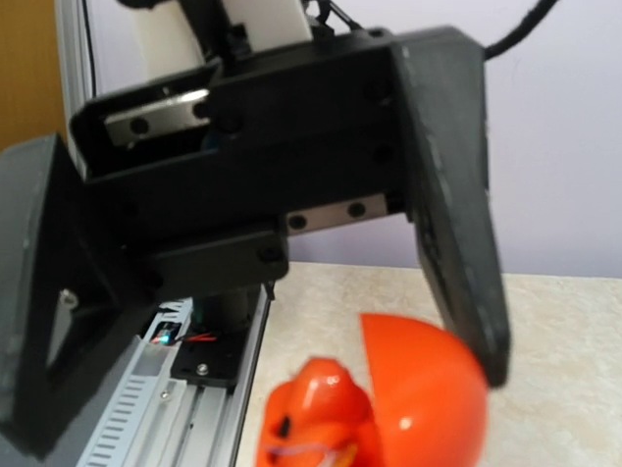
Prompt: Which is nearer to us in this shot, the surface at column 245, row 433 or the surface at column 290, row 26?
Response: The surface at column 290, row 26.

Prompt: Compute the depth of the surface at column 461, row 282 in camera coordinates. Report lengths in m.
Response: Approx. 0.082 m.

Prompt: Order the surface at column 470, row 329 and the surface at column 220, row 92 by distance to the camera: which is closest?
Response: The surface at column 470, row 329.

Prompt: Length of the straight line joining the surface at column 470, row 329 and the surface at column 245, row 433 (m)?
Response: Approx. 0.396 m.

Prompt: If I drew a straight line from the surface at column 461, row 282 to the surface at column 290, row 26, how long would it be (m)?
Response: Approx. 0.096 m.

Prompt: How far is it from the surface at column 220, row 92 over to the surface at column 54, row 367 (m)?
Response: Approx. 0.079 m.

Prompt: I'd like the distance from the camera to the surface at column 54, row 367. Report lengths in m.
Response: Approx. 0.110 m.

Prompt: Tell me the distance from the viewpoint to the surface at column 13, row 168. Report lengths in m.
Response: Approx. 0.120 m.

